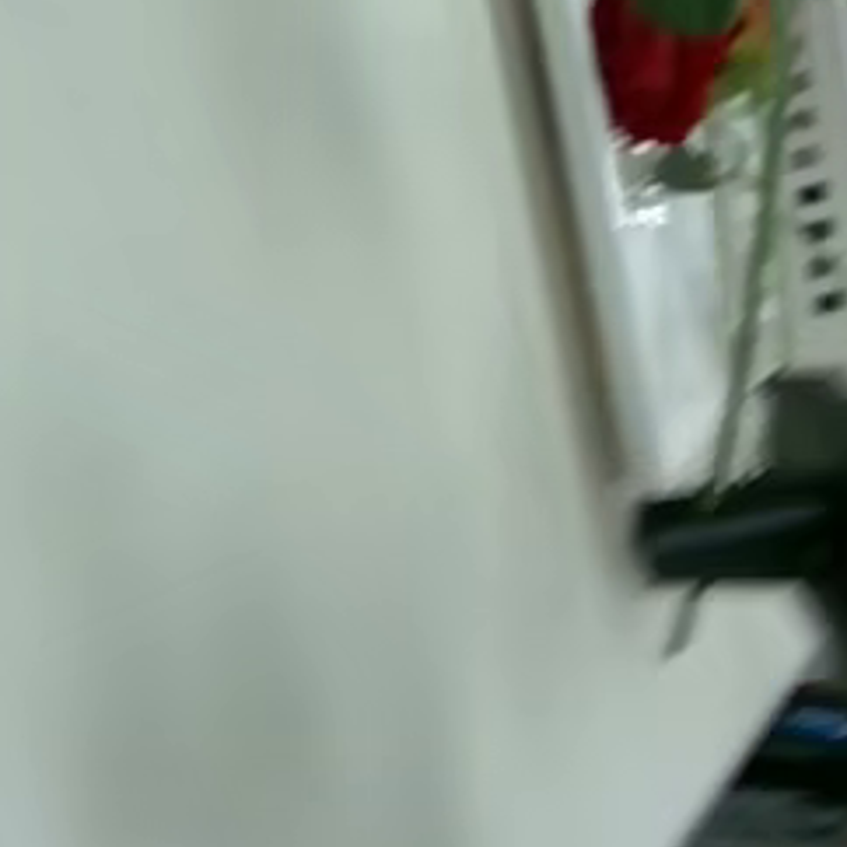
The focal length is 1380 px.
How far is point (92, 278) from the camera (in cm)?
45.0
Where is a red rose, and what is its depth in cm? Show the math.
Pixel: (645, 82)
Edges: (597, 50), (707, 95)
Size in pixels = sqrt((707 - 597)^2 + (95 - 50)^2) = 119 px
Real size ≈ 6.2 cm
Distance = focal length * real size / size in pixels = 1380 * 6.2 / 119 = 71.9 cm
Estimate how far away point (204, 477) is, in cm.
48.6
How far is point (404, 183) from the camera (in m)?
0.617
